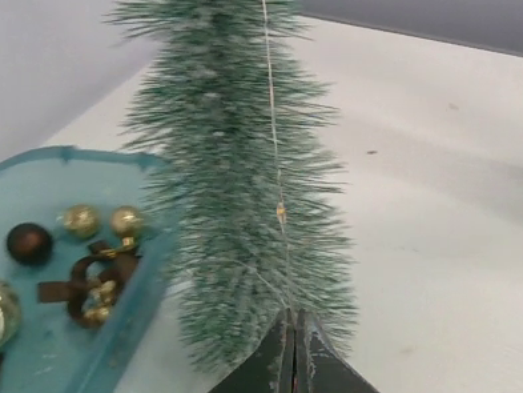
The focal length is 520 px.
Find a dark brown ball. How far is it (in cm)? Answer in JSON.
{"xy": [29, 241], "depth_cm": 54.4}
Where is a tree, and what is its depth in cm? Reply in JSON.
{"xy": [264, 243], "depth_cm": 31.5}
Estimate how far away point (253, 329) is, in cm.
34.8
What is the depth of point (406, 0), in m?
0.848
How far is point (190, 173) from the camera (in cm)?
29.7
